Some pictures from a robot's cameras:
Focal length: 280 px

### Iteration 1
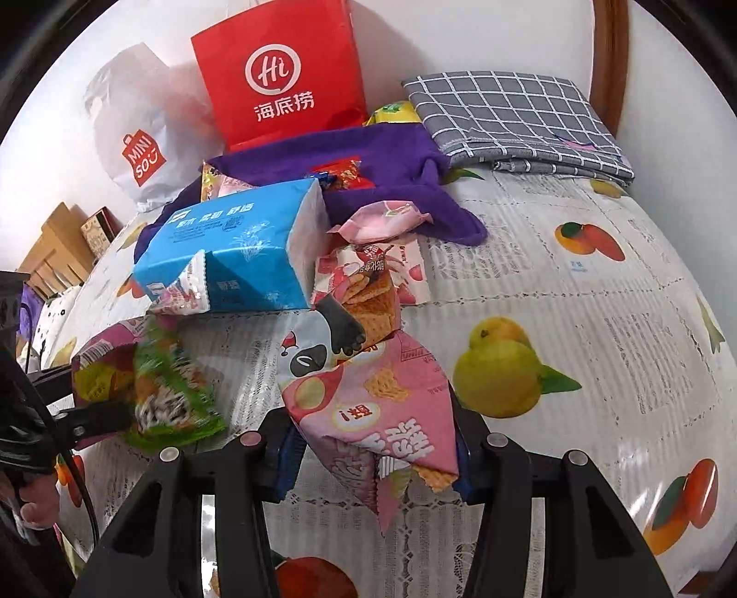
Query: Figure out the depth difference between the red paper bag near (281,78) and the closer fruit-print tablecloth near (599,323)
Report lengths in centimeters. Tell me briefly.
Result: Close to 12.8 cm.
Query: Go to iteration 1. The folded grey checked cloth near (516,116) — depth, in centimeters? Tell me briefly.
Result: 30.7 cm from the camera.
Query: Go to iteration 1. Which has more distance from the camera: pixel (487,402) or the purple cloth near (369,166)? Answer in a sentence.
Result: My answer is the purple cloth near (369,166).

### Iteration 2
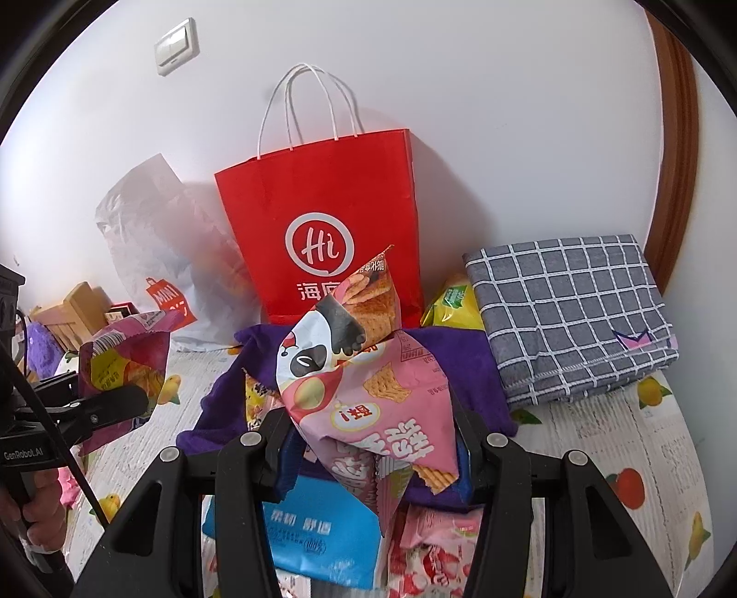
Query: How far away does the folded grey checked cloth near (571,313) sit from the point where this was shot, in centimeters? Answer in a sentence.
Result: It's about 31.9 cm away.
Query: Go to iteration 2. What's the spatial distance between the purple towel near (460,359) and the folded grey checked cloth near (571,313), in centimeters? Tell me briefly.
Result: Around 17.3 cm, point to point.
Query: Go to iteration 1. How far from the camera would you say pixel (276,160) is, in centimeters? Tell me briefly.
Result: Approximately 36.3 cm.
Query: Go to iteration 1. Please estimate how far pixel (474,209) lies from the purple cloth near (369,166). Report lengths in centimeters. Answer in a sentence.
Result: The distance is about 14.3 cm.
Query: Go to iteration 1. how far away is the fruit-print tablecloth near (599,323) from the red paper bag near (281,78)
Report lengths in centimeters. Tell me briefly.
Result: Roughly 45.8 cm in a straight line.
